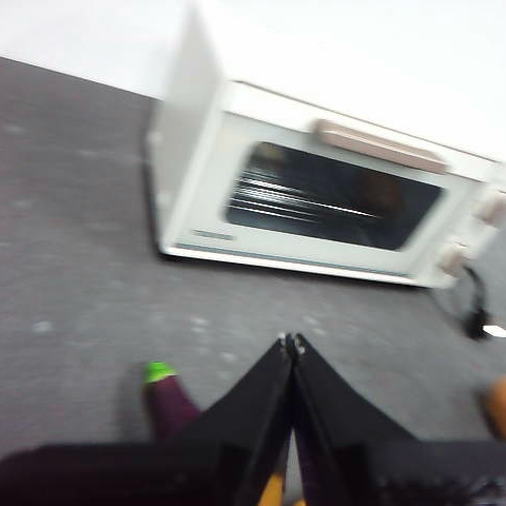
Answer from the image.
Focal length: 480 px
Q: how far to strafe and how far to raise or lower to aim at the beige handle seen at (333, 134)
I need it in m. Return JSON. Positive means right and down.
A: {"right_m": 0.032, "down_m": -0.028}
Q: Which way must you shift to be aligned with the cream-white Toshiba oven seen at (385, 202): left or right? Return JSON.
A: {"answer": "right"}
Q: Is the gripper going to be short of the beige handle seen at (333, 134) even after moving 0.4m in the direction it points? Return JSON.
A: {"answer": false}
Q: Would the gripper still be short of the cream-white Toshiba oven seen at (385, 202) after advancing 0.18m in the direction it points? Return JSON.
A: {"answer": true}
